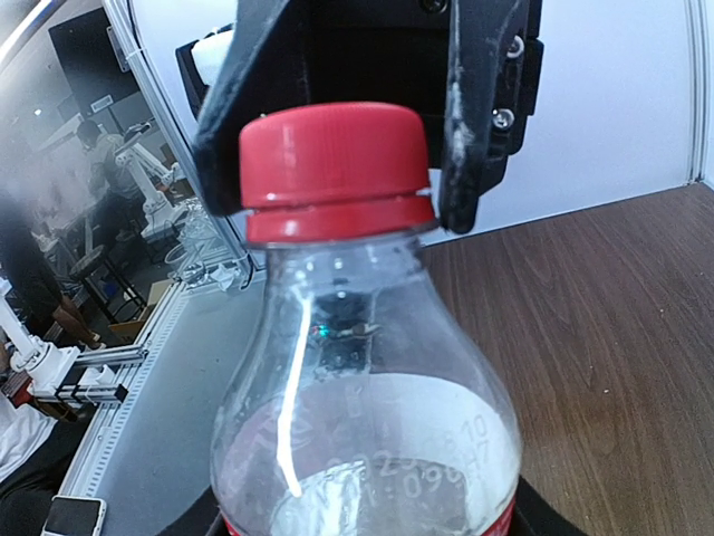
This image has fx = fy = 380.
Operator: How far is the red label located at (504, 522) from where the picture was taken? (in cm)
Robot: 5.6 centimeters.
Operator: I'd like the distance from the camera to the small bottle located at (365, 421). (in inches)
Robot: 2.2 inches.
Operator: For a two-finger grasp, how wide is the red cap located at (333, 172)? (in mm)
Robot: 21 millimeters.
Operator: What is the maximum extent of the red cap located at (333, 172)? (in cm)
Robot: 3.3 centimeters.
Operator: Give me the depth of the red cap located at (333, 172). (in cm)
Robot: 5.5 centimeters.
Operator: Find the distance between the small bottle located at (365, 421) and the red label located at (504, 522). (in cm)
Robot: 3.4 centimeters.
